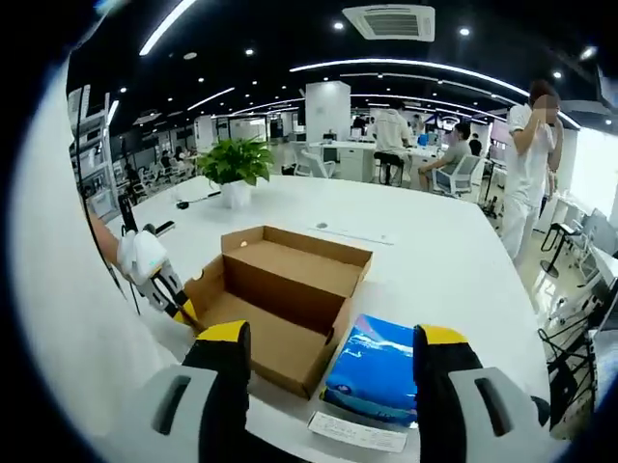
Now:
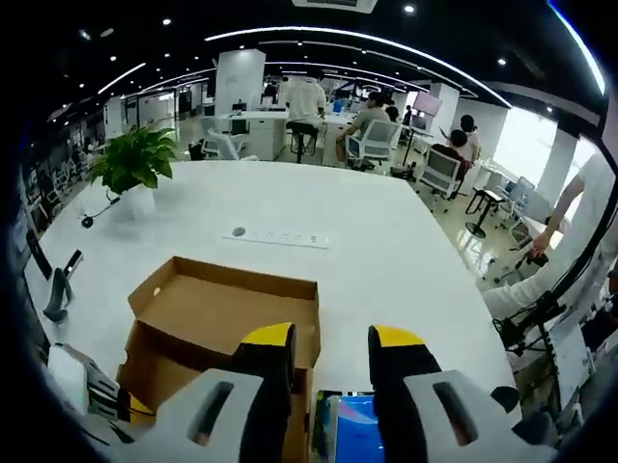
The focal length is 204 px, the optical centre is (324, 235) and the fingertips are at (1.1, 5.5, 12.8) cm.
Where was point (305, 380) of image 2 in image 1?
[343, 305]
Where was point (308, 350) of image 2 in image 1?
[349, 290]
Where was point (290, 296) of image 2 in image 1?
[348, 263]
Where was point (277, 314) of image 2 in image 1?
[334, 271]
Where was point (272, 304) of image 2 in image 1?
[332, 265]
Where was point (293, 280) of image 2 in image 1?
[352, 248]
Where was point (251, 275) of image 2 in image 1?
[320, 241]
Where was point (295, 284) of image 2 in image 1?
[354, 252]
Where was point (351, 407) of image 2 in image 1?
[368, 322]
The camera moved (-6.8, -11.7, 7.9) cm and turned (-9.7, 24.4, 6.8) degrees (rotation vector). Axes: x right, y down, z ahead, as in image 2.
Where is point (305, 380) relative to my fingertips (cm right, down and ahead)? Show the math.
In image 1: (343, 305)
Lens distortion: too large to triangulate
Estimated depth ≈ 21.5 cm
Right of the camera ≈ -2.5 cm
Down from the camera ≈ 18.8 cm
From the fingertips = (right, down, depth) - fingertips = (-2.5, 18.8, 21.5) - (1.1, 5.5, 12.8) = (-3.6, 13.3, 8.7) cm
Between the fingers? no
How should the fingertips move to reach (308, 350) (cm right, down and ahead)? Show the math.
In image 1: (349, 290)
Lens distortion: too large to triangulate
Estimated depth ≈ 24.4 cm
Right of the camera ≈ -2.2 cm
Down from the camera ≈ 15.6 cm
From the fingertips = (right, down, depth) - fingertips = (-2.2, 15.6, 24.4) - (1.1, 5.5, 12.8) = (-3.3, 10.1, 11.6) cm
Between the fingers? no
